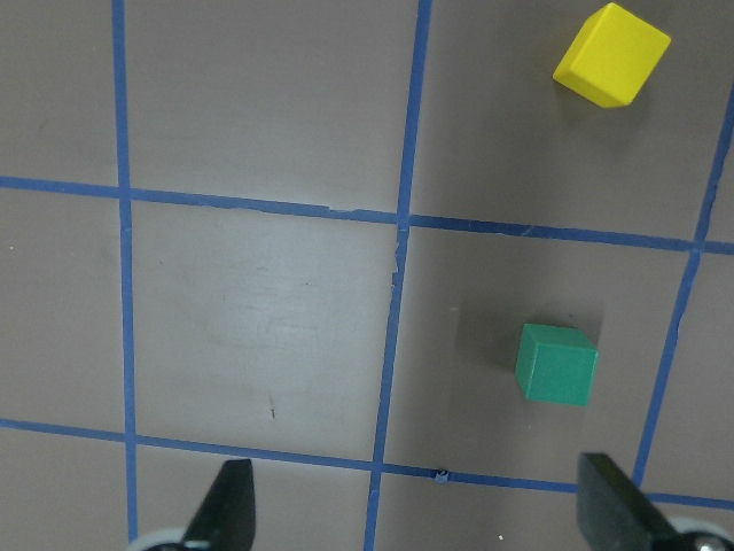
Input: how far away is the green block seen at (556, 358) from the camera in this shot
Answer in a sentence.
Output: Measured from the camera, the green block seen at (556, 358) is 16.4in away.
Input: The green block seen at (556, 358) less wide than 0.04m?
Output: No
